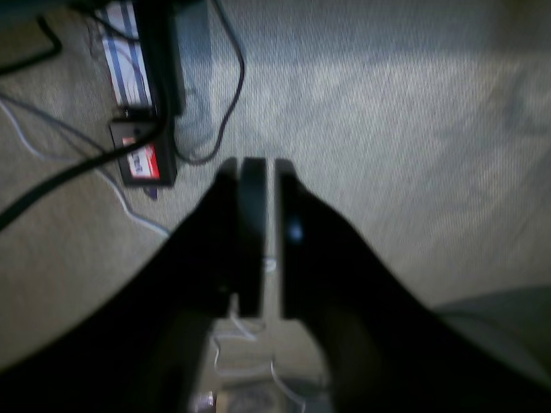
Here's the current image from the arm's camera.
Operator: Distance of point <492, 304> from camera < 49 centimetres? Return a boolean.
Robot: false
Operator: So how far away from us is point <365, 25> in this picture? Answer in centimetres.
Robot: 63.7 centimetres
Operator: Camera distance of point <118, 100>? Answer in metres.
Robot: 0.607 metres
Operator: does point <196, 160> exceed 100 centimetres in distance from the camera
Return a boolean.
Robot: false
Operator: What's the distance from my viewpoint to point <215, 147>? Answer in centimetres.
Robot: 75.1 centimetres
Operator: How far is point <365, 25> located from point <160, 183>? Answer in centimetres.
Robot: 45.0 centimetres
